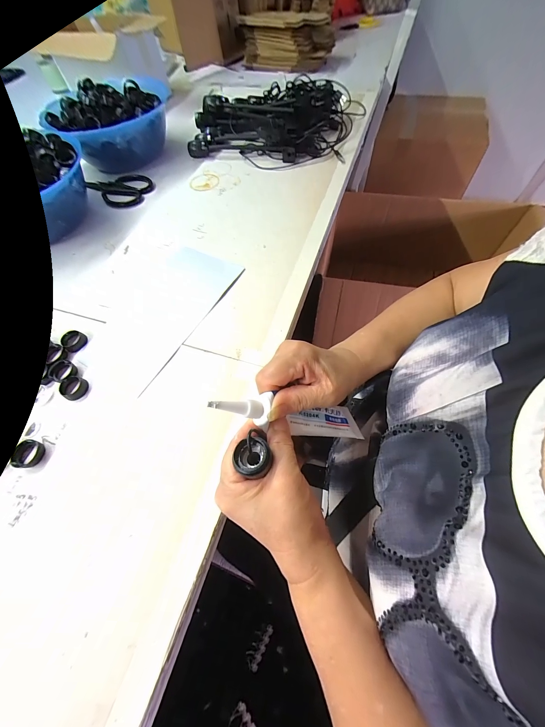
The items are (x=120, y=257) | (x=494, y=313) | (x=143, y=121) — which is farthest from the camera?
(x=143, y=121)

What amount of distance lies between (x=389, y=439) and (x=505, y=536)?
0.092 m

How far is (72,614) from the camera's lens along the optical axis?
0.230 m

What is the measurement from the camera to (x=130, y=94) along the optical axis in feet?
1.655

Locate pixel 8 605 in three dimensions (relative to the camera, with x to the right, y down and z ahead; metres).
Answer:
(-0.231, 0.212, 0.235)

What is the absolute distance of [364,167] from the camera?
2.999ft

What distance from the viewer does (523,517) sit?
138mm

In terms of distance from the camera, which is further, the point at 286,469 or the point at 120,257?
the point at 120,257

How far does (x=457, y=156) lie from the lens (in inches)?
42.51

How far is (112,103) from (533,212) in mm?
1192

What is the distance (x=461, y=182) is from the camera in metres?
1.148

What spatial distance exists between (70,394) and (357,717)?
0.373 metres

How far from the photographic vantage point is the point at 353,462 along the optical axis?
11.35 inches

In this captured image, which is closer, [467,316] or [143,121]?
[467,316]

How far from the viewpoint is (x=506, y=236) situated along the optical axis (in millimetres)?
933

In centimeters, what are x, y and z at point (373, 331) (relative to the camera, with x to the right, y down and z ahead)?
(10.9, -3.5, 29.0)

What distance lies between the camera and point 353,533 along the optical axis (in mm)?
260

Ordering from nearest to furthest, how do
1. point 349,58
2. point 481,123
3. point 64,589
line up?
point 64,589, point 349,58, point 481,123

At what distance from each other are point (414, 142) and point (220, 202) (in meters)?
1.046

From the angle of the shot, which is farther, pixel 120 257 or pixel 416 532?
pixel 120 257

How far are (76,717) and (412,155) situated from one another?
1.567 meters

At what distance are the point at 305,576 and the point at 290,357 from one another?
0.152 meters

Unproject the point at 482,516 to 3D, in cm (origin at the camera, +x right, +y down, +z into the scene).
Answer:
(12.3, 8.9, 15.7)
